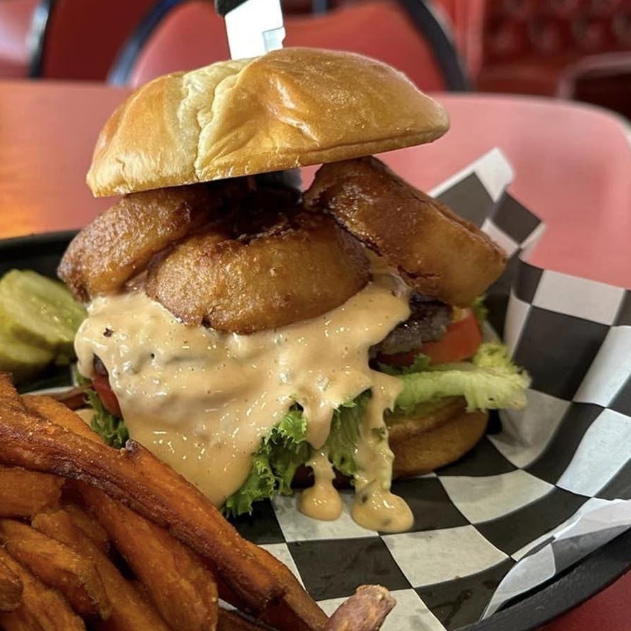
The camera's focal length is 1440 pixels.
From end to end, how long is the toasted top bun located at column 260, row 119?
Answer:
My estimate is 102 millimeters.
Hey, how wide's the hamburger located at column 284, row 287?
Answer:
About 124 millimeters across.
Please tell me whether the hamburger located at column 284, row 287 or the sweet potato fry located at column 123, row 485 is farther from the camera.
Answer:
the hamburger
